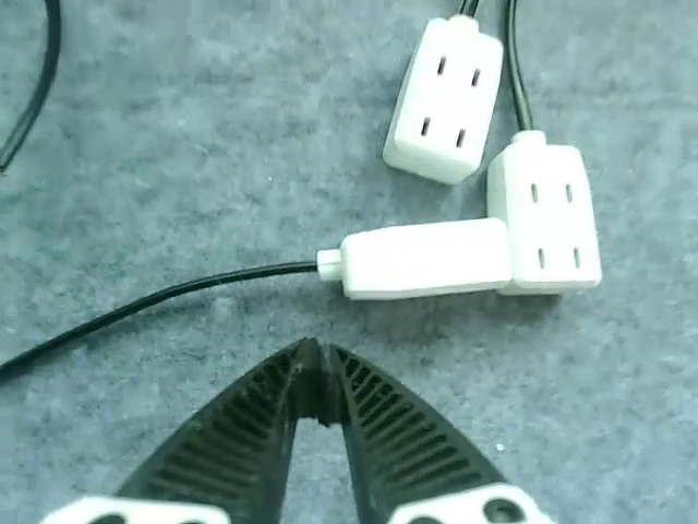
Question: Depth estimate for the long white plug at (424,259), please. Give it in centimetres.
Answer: 14.3 centimetres

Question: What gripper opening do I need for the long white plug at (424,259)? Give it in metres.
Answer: 0.021 metres

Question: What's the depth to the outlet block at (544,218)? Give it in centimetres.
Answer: 15.5 centimetres

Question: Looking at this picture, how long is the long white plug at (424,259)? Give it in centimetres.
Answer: 5.6 centimetres

